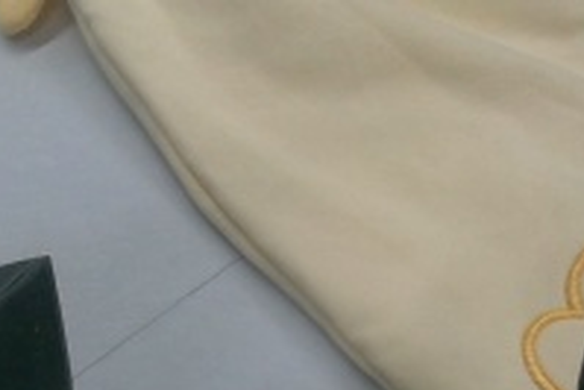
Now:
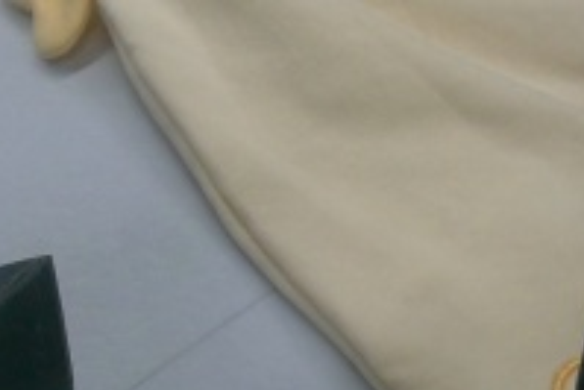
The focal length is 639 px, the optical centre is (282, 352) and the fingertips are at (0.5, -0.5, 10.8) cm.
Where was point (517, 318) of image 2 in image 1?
[486, 274]
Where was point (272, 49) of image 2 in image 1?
[232, 14]
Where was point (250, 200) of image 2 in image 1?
[214, 168]
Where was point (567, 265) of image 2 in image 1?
[535, 220]
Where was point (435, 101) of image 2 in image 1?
[400, 60]
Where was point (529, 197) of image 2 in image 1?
[497, 154]
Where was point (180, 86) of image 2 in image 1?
[140, 55]
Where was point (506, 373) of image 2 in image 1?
[475, 330]
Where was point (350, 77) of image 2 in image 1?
[312, 39]
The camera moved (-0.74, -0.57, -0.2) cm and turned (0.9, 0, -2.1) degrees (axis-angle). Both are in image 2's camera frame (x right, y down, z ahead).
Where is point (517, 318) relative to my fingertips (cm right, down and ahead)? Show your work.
Same point in image 1: (486, 274)
Lens distortion: small
Without the rotation = (486, 274) rotated by (-0.9, 0, 2.1) degrees = (488, 292)
Parallax in x = 488 − 517 = -29 px
Pixels from centre = 488 − 282 = 206 px
Depth = (focal length × move right − pixels from centre × move ahead) / parallax = (639 × (-0.74) − 206 × (-0.2)) / (-29) = (-472.86 − (-41.2)) / (-29) = -431.66 / (-29) = 14.9 cm
Right of the camera = (x − centre x) × depth / focal length = (517 − 282) × 14.9 / 639 = 5.5 cm
Down from the camera = (y − centre y) × depth / focal length = (318 − 352) × 14.9 / 639 = -0.8 cm
From the fingertips = (right, down, depth) − fingertips = (5.5, -0.8, 14.9) − (0.5, -0.5, 10.8) = (5.0, -0.3, 4.1) cm
If I closed now, would that point be between the fingertips? no
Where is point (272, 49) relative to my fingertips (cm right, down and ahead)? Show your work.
Same point in image 1: (232, 14)
Lens distortion: small
Without the rotation = (232, 14) rotated by (-0.9, 0, 2.1) degrees = (245, 25)
Parallax in x = 245 − 272 = -27 px
Pixels from centre = 245 − 282 = -37 px
Depth = (focal length × move right − pixels from centre × move ahead) / parallax = (639 × (-0.74) − (-37) × (-0.2)) / (-27) = (-472.86 − 7.4) / (-27) = -480.26 / (-27) = 17.8 cm
Right of the camera = (x − centre x) × depth / focal length = (272 − 282) × 17.8 / 639 = -0.3 cm
Down from the camera = (y − centre y) × depth / focal length = (49 − 352) × 17.8 / 639 = -8.4 cm
From the fingertips = (right, down, depth) − fingertips = (-0.3, -8.4, 17.8) − (0.5, -0.5, 10.8) = (-0.8, -7.9, 7.0) cm
If I closed now, would that point be between the fingertips? no
